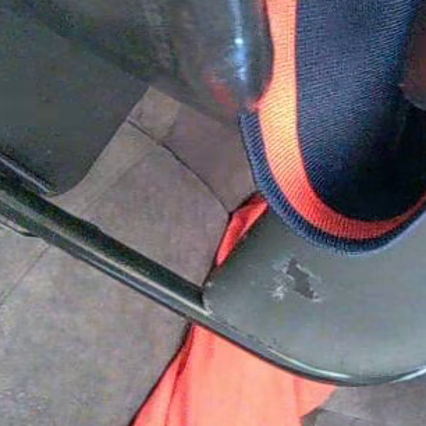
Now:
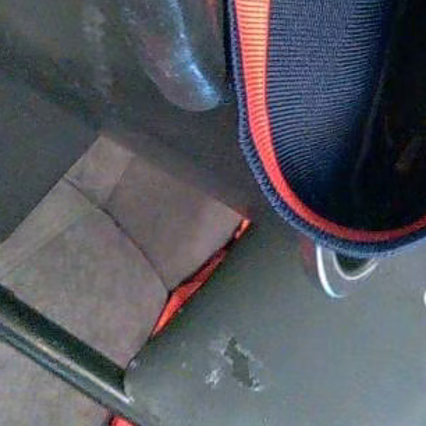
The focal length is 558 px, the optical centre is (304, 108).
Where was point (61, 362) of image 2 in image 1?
[148, 284]
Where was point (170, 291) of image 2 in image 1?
[230, 213]
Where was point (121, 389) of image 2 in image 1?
[201, 304]
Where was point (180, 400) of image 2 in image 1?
[252, 312]
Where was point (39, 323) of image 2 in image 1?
[123, 252]
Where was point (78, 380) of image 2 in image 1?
[165, 300]
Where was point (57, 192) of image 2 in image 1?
[122, 133]
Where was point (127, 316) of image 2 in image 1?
[195, 238]
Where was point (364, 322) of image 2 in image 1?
[409, 238]
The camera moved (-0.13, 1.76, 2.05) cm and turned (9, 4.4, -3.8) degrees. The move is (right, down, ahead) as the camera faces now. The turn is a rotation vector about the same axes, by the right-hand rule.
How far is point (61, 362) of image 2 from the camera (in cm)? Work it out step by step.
Same point in image 1: (148, 284)
Lens distortion: small
Corrected for the turn = (148, 284) rotated by (-9, -4.4, 3.8) degrees = (73, 379)
Shift in y = 379 - 362 = 17 px
Pixels from centre = 379 - 108 = 271 px
Depth = (focal length * move down - pixels from centre * move ahead) / shift = (558 * 1.76 - 271 * 2.05) / 17 = (982.08 - 555.55) / 17 = 426.53 / 17 = 25.1 cm
